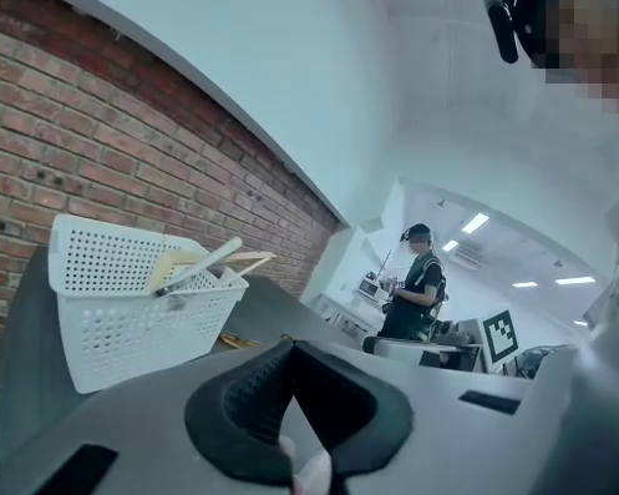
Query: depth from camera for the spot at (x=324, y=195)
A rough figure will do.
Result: Around 47 in.
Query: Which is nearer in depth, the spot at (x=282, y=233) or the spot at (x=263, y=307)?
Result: The spot at (x=263, y=307).
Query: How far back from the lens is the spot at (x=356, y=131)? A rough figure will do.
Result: Around 47 in.
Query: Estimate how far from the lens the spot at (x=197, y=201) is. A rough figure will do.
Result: Around 27 in.
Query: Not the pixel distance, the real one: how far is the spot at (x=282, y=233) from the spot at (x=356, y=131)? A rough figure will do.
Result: Around 35 in.
